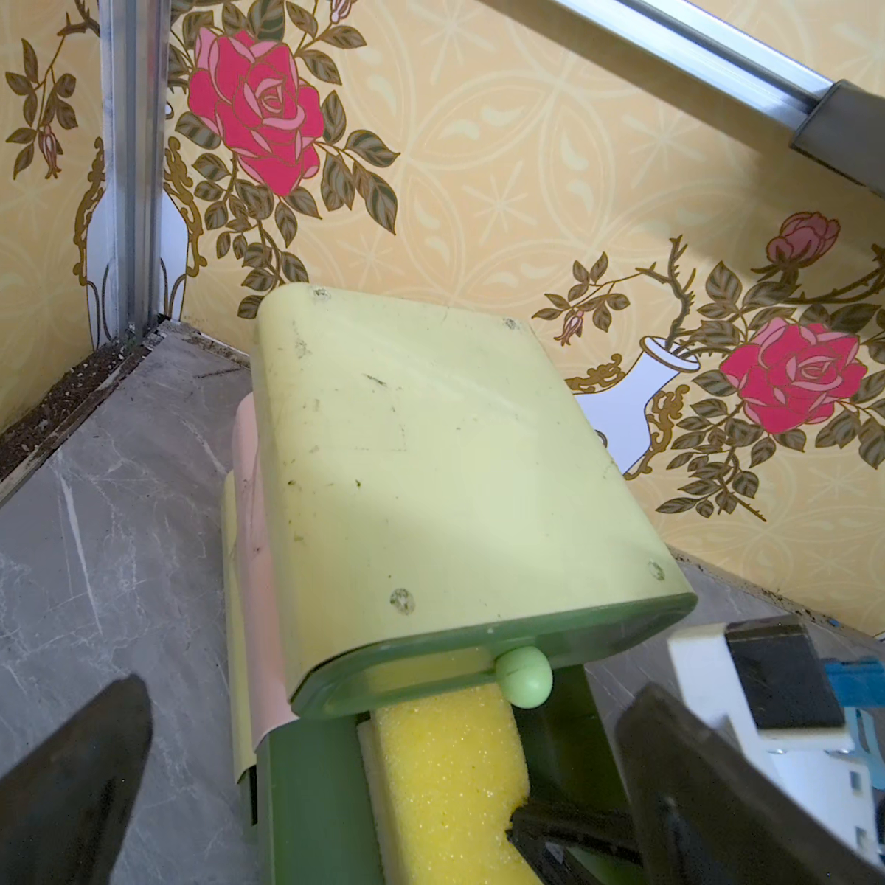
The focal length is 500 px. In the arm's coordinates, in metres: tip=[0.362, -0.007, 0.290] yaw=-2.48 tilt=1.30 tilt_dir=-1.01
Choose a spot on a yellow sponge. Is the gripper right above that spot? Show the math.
Yellow sponge: at (445, 767)
Spot straight below the gripper: below the image
Offset right in the image ≈ 0.093 m
Offset up in the image ≈ 0.035 m
Image right, in the arm's axes = (cos(yaw), sin(yaw)) = (cos(-2.48), sin(-2.48)) = (-0.789, -0.614)
Image up, in the arm's axes = (-sin(yaw), cos(yaw)) = (0.614, -0.789)
Move = offset right · image right + offset up · image up = 0.093 · (-0.789, -0.614) + 0.035 · (0.614, -0.789) = (-0.052, -0.085) m
New position = tip + move = (0.362, -0.007) + (-0.052, -0.085) = (0.310, -0.092) m
Distance to move = √((-0.052)² + (-0.085)²) = 0.100 m
Lined up (within 0.02 m)? 0.100 ≥ 0.02, so no
